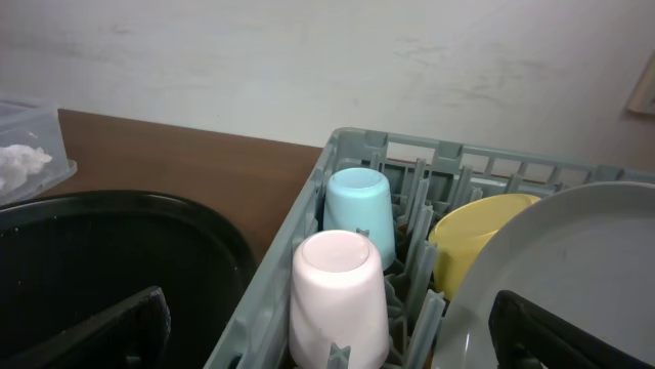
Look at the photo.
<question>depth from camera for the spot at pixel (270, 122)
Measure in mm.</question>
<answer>I'd estimate 638 millimeters.</answer>
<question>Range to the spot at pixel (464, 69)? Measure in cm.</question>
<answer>That's 53.0 centimeters.</answer>
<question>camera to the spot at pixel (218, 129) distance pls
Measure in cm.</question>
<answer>That's 66.7 centimeters.</answer>
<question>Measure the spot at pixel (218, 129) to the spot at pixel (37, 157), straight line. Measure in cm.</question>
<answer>I'd say 29.6 centimeters.</answer>
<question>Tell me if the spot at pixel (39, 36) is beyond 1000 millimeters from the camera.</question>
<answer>nope</answer>
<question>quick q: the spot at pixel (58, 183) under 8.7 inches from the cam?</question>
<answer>nope</answer>
